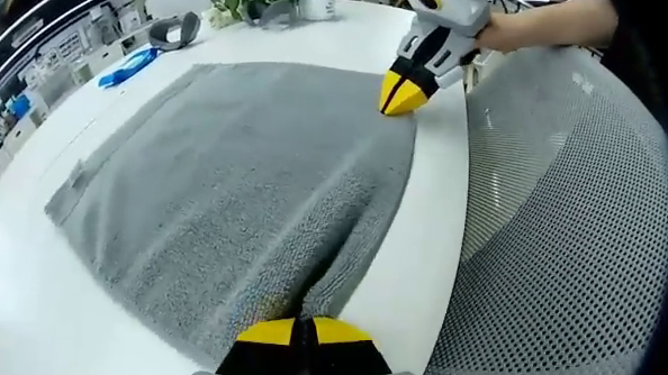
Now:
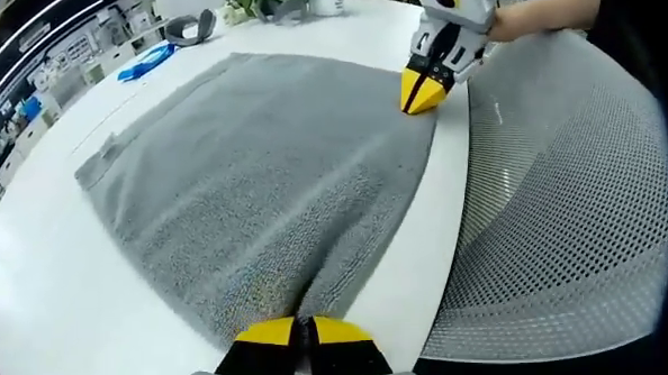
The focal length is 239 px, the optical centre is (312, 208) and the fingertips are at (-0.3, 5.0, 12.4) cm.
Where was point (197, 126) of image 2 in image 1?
[170, 144]
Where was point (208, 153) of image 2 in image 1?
[187, 173]
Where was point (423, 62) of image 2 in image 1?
[406, 64]
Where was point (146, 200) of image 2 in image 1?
[128, 232]
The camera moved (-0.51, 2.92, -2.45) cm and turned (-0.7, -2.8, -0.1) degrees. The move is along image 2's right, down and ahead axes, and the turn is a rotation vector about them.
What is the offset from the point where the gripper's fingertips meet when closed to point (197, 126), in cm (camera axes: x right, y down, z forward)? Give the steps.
Match in image 1: (170, 144)
Lens distortion: too large to triangulate
Estimated depth ≈ 23.3 cm
Right of the camera ≈ -12.9 cm
Down from the camera ≈ -9.2 cm
Offset = (right, down, depth) - fingertips = (-12.9, -9.2, 23.3) - (-0.3, 5.0, 12.4) = (-12.6, -14.2, 10.9) cm
Between the fingers? no
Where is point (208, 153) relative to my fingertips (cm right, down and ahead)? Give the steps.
Match in image 1: (187, 173)
Lens distortion: too large to triangulate
Estimated depth ≈ 20.3 cm
Right of the camera ≈ -9.7 cm
Down from the camera ≈ -5.2 cm
Offset = (right, down, depth) - fingertips = (-9.7, -5.2, 20.3) - (-0.3, 5.0, 12.4) = (-9.4, -10.2, 7.9) cm
Between the fingers? no
